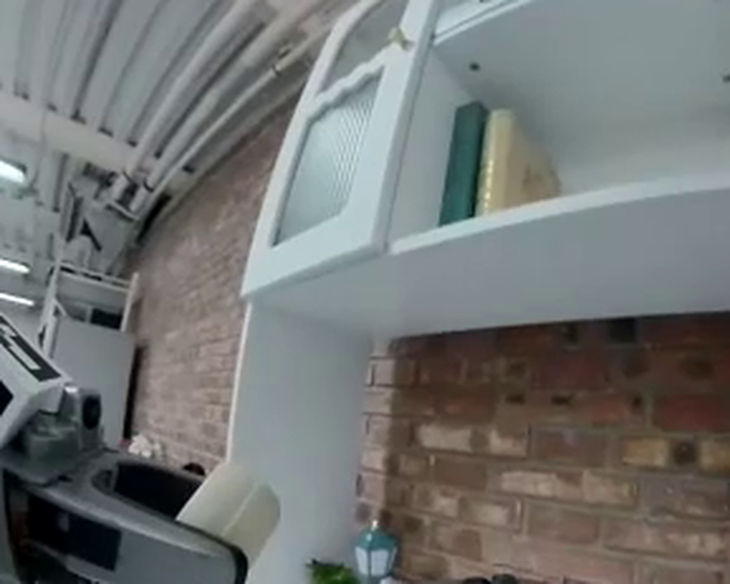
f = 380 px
Operator: Tell me the distance between the camera and the fan @ (223, 506). Give it in cm. A rough figure will do. Don't use digits.
Robot: seventeen centimetres
Operator: What's the spatial distance between the spot at pixel (188, 211) and the fan @ (223, 506)? Give it in cm. A rough figure will do. Don't use digits.
Robot: two hundred eighty-four centimetres
Operator: Which one is closer up, the spot at pixel (188, 211) or the spot at pixel (193, 350)?
Robot: the spot at pixel (193, 350)
Operator: Identify whichever of the spot at pixel (430, 448) and the spot at pixel (546, 289) lies farther from the camera.
Robot: the spot at pixel (430, 448)
Operator: Checking: how far is the spot at pixel (233, 238) from my camera right now? Give it in cm. A rough figure will do. Don't use digits.
Robot: one hundred seventy-nine centimetres
